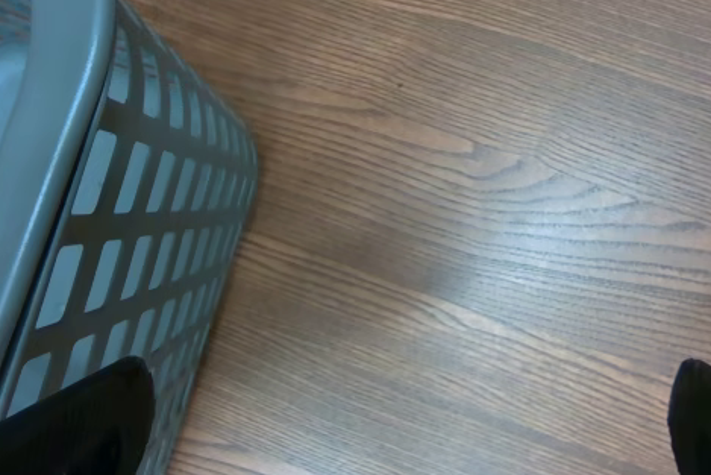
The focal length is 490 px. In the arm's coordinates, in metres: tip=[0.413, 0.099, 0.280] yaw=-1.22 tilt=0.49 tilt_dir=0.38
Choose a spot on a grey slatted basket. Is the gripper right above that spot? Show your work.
Grey slatted basket: at (64, 307)
Going straight down, the gripper lands at: (410, 270)
Error right in the image ~ -0.114 m
Error up in the image ~ 0.003 m
Image right, in the arm's axes = (cos(yaw), sin(yaw)) = (cos(-1.22), sin(-1.22)) = (0.344, -0.939)
Image up, in the arm's axes = (-sin(yaw), cos(yaw)) = (0.939, 0.344)
Move = error right * image right + error up * image up = -0.114 * (0.344, -0.939) + 0.003 * (0.939, 0.344) = (-0.036, 0.108) m
Target = tip + move = (0.413, 0.099) + (-0.036, 0.108) = (0.377, 0.207) m
Length of the move = sqrt((-0.036)**2 + 0.108**2) = 0.114 m
Lined up (within 0.02 m)? 0.114 >= 0.02, so no
